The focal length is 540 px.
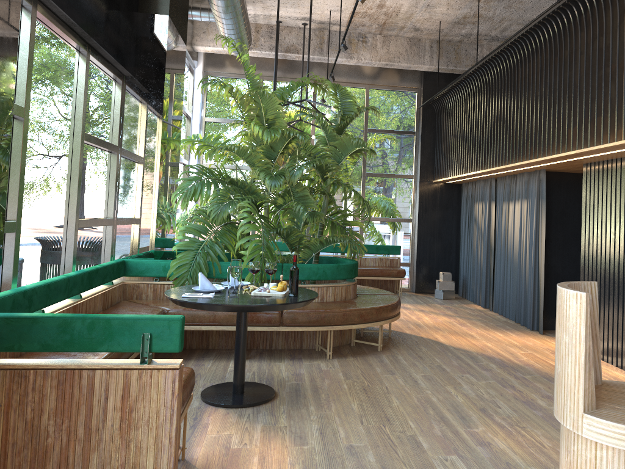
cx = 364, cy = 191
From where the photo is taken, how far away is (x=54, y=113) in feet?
12.8

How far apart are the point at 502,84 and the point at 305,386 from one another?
467 cm

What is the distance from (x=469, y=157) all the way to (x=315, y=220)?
3.46 metres

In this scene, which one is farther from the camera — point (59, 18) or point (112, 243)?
point (112, 243)

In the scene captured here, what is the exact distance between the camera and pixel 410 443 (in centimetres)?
325

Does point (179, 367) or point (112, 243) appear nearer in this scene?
point (179, 367)

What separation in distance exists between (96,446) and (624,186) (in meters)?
4.81

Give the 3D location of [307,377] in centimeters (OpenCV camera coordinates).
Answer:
(-46, 154, 447)

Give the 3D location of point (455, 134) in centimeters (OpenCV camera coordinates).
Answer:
(148, -92, 886)

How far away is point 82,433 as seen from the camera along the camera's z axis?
7.85ft

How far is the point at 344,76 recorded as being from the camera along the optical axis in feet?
32.5

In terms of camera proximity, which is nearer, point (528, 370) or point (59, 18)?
point (59, 18)

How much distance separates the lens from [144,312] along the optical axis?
452 centimetres

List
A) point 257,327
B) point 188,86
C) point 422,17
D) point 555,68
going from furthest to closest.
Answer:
point 188,86 > point 422,17 > point 555,68 > point 257,327

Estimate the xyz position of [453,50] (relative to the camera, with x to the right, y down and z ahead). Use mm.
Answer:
(1552, -2433, 9412)

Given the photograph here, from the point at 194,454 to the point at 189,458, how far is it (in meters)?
0.05

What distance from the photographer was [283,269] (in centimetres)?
539

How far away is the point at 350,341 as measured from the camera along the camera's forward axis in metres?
5.74

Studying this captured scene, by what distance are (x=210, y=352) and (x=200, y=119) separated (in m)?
5.31

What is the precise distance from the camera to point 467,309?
8216mm

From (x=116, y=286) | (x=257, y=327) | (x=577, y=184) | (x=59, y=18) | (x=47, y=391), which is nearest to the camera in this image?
(x=47, y=391)

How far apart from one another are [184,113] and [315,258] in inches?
160

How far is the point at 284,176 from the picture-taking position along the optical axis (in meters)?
5.81
